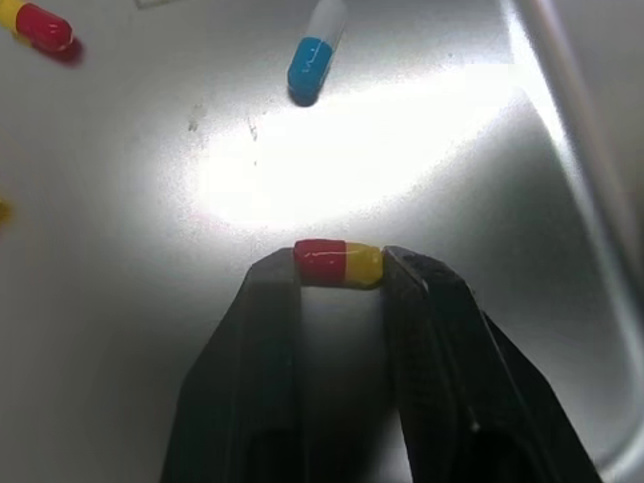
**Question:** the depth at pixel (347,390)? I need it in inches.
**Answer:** 4.0 in

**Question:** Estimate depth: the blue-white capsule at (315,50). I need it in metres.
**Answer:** 0.106 m

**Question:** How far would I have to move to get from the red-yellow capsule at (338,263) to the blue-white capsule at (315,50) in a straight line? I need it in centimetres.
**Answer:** 4.5 cm

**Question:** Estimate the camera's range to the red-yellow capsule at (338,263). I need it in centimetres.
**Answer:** 9.8 cm

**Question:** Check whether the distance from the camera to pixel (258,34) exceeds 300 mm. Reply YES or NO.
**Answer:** NO

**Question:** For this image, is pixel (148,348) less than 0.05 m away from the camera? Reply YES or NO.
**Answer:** NO

